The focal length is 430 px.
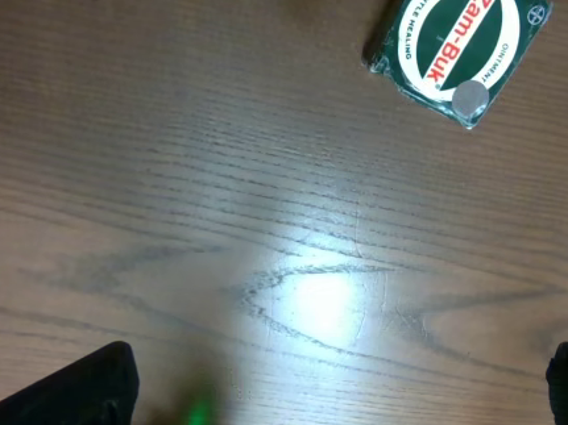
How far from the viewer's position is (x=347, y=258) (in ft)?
0.868

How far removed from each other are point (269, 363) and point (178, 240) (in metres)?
0.112

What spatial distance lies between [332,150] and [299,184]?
2.8 centimetres

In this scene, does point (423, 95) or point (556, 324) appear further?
point (556, 324)

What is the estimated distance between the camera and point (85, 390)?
8.2 centimetres

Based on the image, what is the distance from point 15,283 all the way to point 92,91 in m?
0.142

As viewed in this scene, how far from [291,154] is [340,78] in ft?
0.160

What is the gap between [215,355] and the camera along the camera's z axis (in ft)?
1.008

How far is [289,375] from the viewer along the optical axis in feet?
1.018

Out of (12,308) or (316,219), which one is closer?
(316,219)

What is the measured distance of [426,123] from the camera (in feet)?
0.736

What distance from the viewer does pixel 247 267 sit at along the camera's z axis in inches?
10.77

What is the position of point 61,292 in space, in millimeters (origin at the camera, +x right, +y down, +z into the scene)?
(-142, 52, 294)

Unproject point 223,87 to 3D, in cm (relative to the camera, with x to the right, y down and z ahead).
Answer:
(-3.0, -6.5, 22.7)

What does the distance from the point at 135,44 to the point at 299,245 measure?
0.139m

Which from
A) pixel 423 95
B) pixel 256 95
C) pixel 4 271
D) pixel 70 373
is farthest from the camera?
pixel 4 271

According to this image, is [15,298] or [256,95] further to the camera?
[15,298]

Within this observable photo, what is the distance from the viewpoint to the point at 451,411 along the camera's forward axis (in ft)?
1.033

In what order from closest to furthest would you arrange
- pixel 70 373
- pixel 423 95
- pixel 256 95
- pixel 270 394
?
pixel 70 373
pixel 423 95
pixel 256 95
pixel 270 394

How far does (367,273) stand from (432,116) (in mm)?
104

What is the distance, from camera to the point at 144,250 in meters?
0.275

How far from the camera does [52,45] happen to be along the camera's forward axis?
0.228 meters

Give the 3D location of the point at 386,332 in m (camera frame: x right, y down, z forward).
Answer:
(0.071, 0.082, 0.286)
